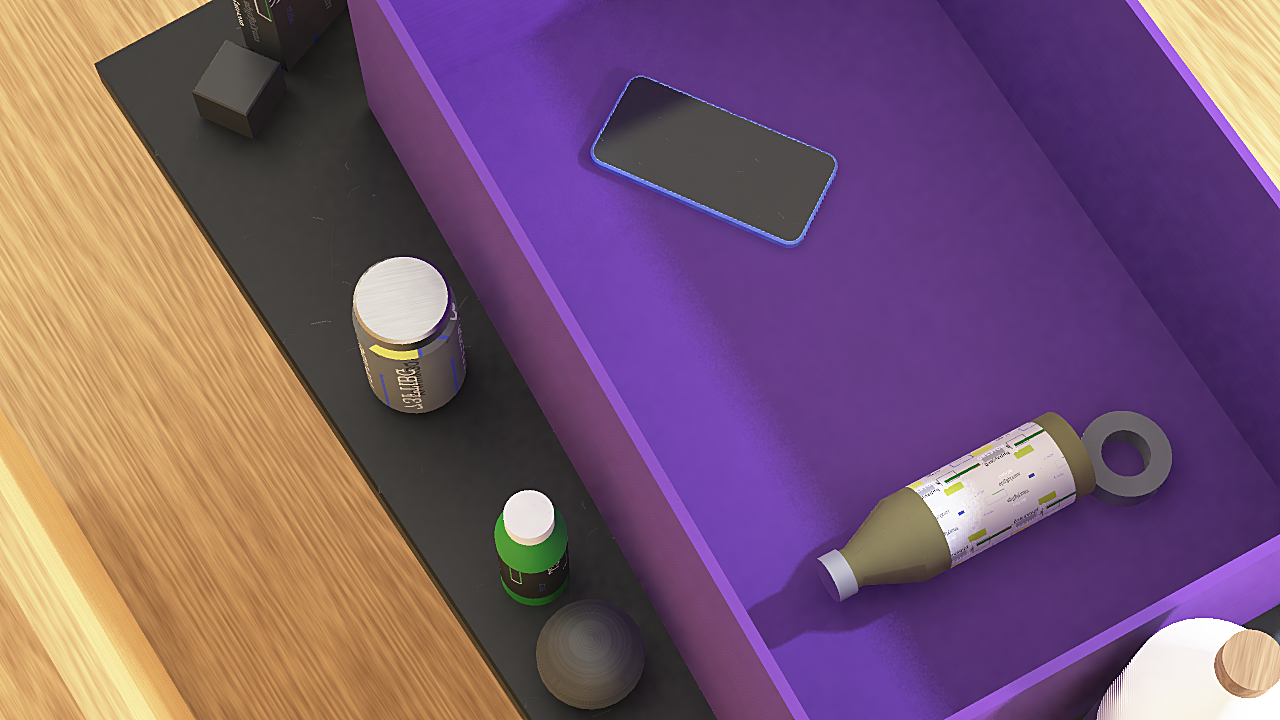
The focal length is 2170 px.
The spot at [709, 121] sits 4.9 ft from the camera.
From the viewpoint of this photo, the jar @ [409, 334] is 4.3 ft away.
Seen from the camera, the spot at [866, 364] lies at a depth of 4.7 ft.
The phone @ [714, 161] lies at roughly 4.9 ft from the camera.
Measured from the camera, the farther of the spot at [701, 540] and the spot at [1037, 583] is the spot at [1037, 583].
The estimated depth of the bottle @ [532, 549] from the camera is 4.2 ft.
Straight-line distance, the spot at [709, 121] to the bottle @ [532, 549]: 1.2 ft.
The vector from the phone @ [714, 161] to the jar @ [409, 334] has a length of 0.9 ft.
